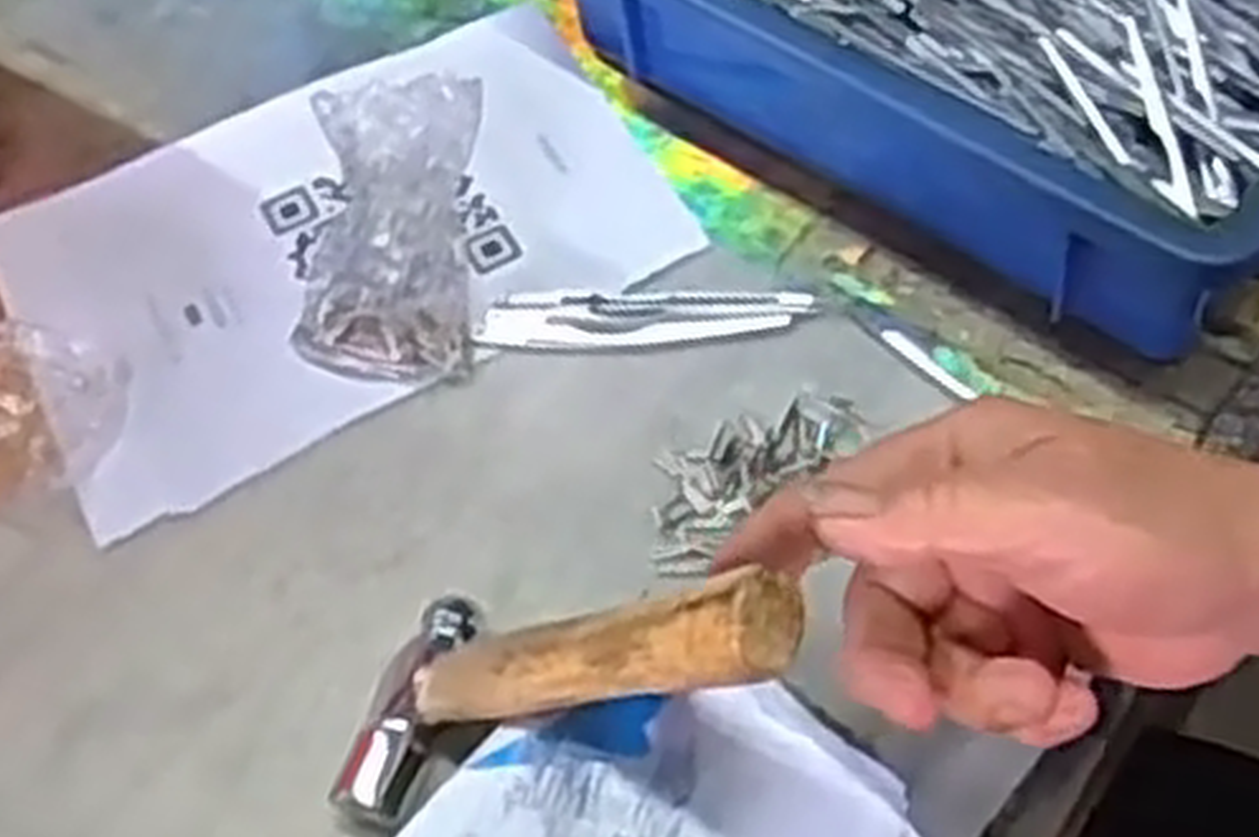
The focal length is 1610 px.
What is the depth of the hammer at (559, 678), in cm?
38.6
